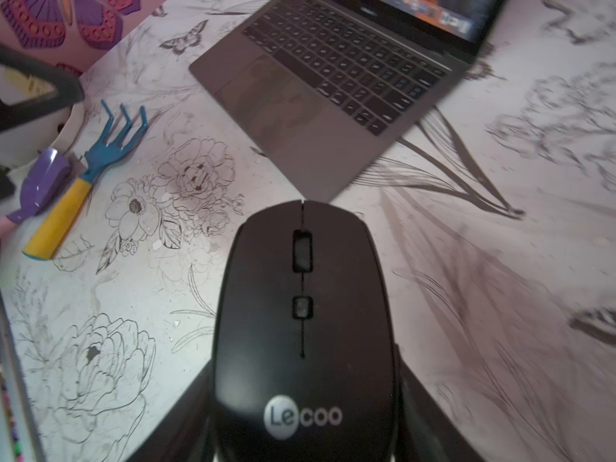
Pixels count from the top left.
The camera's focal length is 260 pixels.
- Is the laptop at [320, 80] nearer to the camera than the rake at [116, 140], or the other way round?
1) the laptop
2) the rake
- 1
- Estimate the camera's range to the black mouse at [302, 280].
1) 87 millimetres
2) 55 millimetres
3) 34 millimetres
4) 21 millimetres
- 1
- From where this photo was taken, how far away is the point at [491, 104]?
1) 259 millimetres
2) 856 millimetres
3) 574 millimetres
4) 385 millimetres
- 1
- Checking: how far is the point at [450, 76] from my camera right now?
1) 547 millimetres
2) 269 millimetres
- 2
